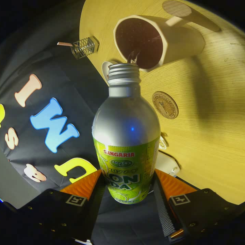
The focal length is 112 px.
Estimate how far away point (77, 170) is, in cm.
72.1
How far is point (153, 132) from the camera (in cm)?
8.9
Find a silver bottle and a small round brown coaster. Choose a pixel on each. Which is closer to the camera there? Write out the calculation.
Silver bottle: pixel (125, 129), depth ≈ 8.0 cm
Small round brown coaster: pixel (165, 105), depth ≈ 31.7 cm
Depths: 8.0 < 31.7
Closer: silver bottle
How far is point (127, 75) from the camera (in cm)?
8.1
